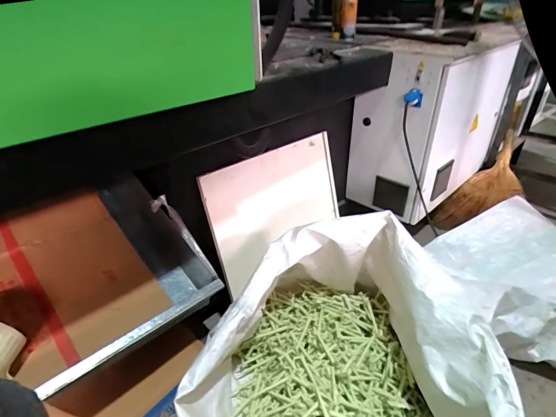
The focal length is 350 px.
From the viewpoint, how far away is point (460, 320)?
69.8cm

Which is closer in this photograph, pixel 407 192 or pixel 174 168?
pixel 174 168

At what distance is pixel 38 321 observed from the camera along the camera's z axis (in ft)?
2.776

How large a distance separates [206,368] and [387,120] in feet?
3.622

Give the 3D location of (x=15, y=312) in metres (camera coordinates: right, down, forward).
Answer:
(-0.640, 0.253, 0.851)

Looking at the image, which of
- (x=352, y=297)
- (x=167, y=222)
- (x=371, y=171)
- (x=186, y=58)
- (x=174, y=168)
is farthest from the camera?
(x=371, y=171)

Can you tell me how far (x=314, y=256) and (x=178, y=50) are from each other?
1.933ft

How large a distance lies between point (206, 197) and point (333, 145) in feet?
2.062

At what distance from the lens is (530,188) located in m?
1.956

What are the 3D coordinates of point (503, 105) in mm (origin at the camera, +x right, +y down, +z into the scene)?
(1028, -469, 1596)

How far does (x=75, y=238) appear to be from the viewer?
38.94 inches

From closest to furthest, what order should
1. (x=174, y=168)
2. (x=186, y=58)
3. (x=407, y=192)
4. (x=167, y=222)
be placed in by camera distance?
(x=186, y=58) → (x=174, y=168) → (x=167, y=222) → (x=407, y=192)

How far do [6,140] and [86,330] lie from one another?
25.05 inches

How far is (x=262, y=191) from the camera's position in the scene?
1.138 meters

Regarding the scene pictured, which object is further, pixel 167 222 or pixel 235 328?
pixel 167 222

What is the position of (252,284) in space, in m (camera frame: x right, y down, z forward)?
(-0.056, 0.168, 0.768)

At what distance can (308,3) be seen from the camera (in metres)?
2.229

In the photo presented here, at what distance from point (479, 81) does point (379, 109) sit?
384 millimetres

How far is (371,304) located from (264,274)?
1.181ft

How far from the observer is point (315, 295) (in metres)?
1.000

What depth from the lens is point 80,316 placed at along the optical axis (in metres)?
0.876

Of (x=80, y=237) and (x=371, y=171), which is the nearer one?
(x=80, y=237)

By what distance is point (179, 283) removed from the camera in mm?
1022
